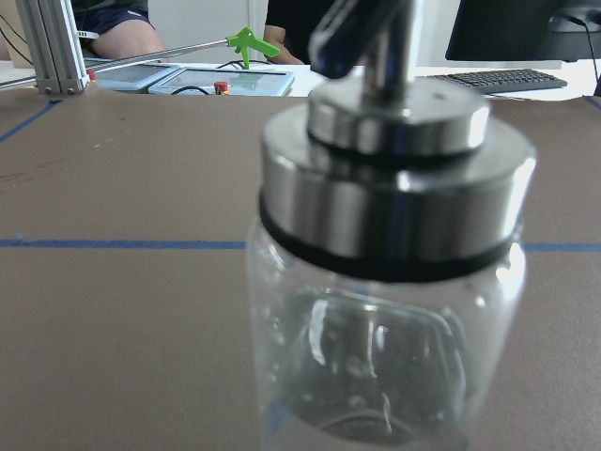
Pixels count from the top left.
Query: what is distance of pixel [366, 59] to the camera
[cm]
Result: about 20.5 cm
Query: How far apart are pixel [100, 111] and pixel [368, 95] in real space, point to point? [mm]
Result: about 490 mm
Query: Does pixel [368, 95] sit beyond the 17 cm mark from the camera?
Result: yes
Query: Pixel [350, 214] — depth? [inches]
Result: about 9.1 in
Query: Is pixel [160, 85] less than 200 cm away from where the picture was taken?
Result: yes
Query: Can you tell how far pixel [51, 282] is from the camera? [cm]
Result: about 29.4 cm
